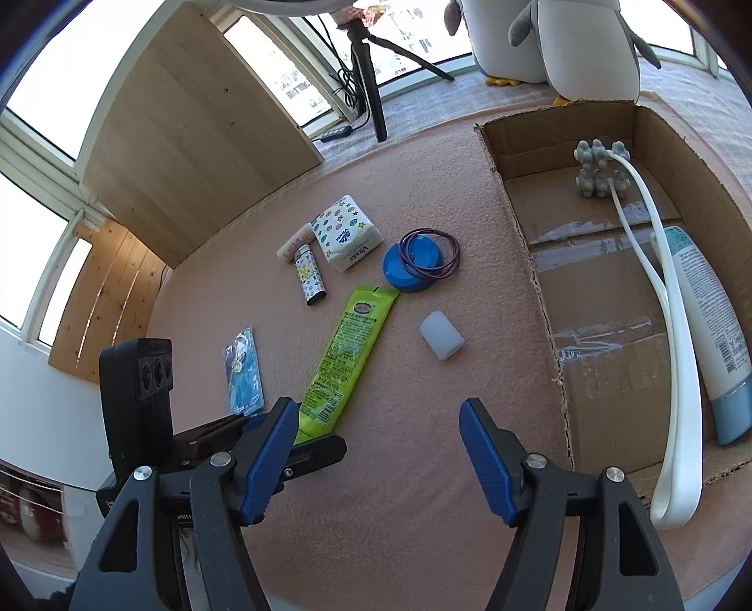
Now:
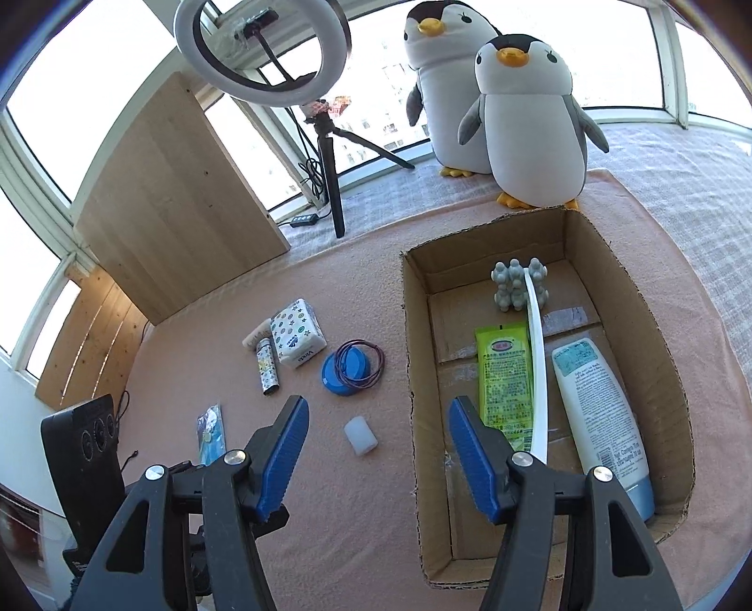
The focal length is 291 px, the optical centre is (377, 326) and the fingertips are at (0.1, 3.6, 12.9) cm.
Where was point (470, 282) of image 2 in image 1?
[543, 169]
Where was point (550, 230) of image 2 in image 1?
[621, 123]
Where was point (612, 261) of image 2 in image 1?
[689, 154]
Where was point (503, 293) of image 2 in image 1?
[587, 175]
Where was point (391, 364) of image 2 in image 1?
[468, 253]
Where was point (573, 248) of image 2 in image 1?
[642, 146]
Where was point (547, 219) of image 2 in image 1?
[618, 110]
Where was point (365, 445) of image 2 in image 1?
[449, 347]
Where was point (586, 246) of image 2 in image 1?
[658, 141]
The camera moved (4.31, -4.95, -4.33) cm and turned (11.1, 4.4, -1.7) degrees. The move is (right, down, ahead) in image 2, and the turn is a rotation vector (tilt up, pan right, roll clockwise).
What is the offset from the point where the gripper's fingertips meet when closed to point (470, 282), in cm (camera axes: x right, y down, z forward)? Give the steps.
Same point in image 1: (543, 169)
Lens distortion: too large to triangulate
Depth ≈ 27.3 cm
Right of the camera ≈ 9.1 cm
Down from the camera ≈ -4.3 cm
From the fingertips = (right, down, depth) - fingertips = (9.1, -4.3, 27.3) - (0.1, 3.6, 12.9) = (9.0, -7.9, 14.4) cm
Between the fingers? no
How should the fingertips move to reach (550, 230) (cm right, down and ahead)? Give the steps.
Same point in image 1: (621, 123)
Lens distortion: too large to triangulate
Depth ≈ 22.2 cm
Right of the camera ≈ 15.9 cm
Down from the camera ≈ -8.8 cm
From the fingertips = (right, down, depth) - fingertips = (15.9, -8.8, 22.2) - (0.1, 3.6, 12.9) = (15.8, -12.4, 9.3) cm
Between the fingers? no
